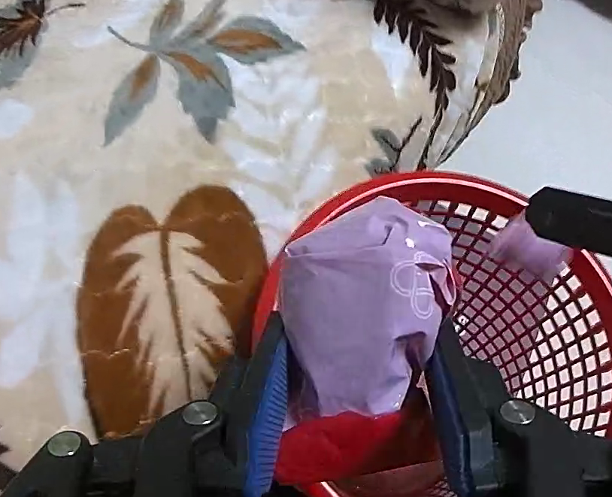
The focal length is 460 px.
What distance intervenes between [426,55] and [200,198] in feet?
0.741

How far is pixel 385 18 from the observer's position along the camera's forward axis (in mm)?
350

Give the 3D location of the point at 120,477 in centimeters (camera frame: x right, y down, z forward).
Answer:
(-3.3, 4.0, 6.9)

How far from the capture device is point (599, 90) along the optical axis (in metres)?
1.089

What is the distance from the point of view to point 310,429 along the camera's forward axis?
103mm

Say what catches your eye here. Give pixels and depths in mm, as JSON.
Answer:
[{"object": "leaf-patterned plush blanket", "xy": [62, 124], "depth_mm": 253}]

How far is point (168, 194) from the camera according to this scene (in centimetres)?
23.9

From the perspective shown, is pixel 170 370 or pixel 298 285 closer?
pixel 298 285

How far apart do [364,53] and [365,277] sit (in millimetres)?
269

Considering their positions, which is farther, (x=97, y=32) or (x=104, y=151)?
(x=97, y=32)

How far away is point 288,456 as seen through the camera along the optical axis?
10.4cm

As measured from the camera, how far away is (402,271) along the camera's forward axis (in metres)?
0.104

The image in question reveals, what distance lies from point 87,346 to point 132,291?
0.035 metres

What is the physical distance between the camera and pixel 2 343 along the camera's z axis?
18.3cm

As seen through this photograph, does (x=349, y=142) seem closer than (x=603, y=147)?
Yes

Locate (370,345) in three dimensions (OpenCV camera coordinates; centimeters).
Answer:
(1.4, 2.2, 10.1)

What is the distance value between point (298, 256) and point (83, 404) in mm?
141

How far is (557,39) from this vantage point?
47.51 inches
